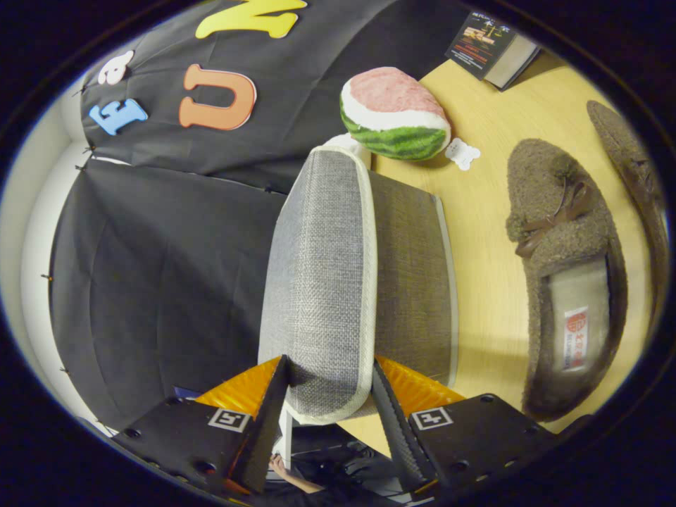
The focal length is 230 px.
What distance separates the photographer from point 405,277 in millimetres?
188

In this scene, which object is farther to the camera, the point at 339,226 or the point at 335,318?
the point at 339,226

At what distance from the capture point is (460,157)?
25.6cm

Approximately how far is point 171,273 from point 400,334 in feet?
3.383

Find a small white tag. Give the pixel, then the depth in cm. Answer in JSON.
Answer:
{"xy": [462, 153], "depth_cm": 25.2}

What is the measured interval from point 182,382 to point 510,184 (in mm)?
1379

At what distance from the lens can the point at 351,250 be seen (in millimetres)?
146

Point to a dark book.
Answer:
[490,42]

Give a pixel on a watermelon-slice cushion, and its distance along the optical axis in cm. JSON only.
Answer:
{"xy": [395, 113], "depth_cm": 23.0}

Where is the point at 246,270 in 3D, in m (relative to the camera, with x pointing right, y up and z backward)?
(-0.405, -0.087, -0.950)

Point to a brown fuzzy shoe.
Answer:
[564,282]

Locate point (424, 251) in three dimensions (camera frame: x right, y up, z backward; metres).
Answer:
(0.088, 0.003, -0.218)

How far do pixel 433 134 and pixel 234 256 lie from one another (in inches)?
36.70

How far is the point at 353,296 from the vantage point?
0.134 meters

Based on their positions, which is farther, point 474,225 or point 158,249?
point 158,249

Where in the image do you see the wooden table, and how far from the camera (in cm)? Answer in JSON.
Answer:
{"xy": [483, 232], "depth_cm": 21.8}

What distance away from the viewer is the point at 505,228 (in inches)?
7.51

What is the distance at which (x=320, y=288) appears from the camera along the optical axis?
0.135 m

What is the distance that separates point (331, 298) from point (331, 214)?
6.7 cm

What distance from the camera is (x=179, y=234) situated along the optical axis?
0.836 metres

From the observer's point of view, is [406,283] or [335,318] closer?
[335,318]

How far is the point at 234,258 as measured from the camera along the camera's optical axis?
3.055 feet
